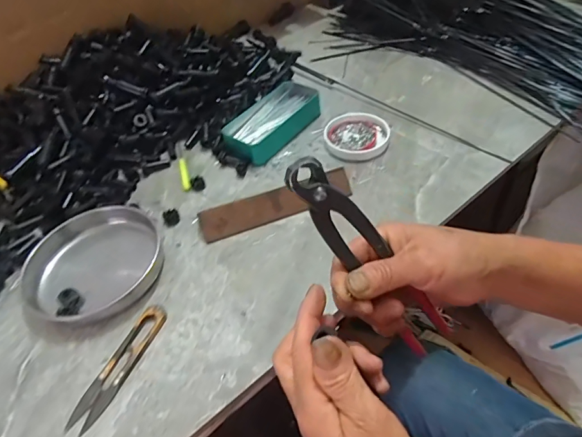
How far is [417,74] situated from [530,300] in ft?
1.606

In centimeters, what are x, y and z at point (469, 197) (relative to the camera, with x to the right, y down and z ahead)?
(21.6, -2.5, 47.7)

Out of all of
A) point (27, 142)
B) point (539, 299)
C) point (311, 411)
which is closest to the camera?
point (311, 411)

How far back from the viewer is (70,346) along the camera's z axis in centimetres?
41.8

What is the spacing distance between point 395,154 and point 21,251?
0.469 metres

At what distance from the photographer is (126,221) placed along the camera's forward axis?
19.69 inches

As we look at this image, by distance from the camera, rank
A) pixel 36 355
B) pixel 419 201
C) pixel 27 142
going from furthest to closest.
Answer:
1. pixel 27 142
2. pixel 419 201
3. pixel 36 355

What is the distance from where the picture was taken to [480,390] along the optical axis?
501 mm

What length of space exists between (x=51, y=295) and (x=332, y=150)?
1.195ft

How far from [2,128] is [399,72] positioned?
610 mm

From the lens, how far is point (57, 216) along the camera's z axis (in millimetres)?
531

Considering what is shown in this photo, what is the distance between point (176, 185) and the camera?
0.551 metres

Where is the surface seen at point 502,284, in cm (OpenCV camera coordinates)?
(15.8, 4.9, 29.4)

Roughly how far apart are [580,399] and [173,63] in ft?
3.948

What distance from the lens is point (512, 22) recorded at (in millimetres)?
657

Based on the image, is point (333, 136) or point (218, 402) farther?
point (333, 136)

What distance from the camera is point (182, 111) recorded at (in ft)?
2.056

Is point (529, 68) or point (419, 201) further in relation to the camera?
point (529, 68)

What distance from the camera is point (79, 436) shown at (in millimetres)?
361

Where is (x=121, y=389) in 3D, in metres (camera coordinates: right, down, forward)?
(-0.150, 0.153, 0.384)

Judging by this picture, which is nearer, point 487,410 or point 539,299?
point 539,299

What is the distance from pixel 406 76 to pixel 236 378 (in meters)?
0.551

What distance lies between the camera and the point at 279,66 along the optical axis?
28.87 inches
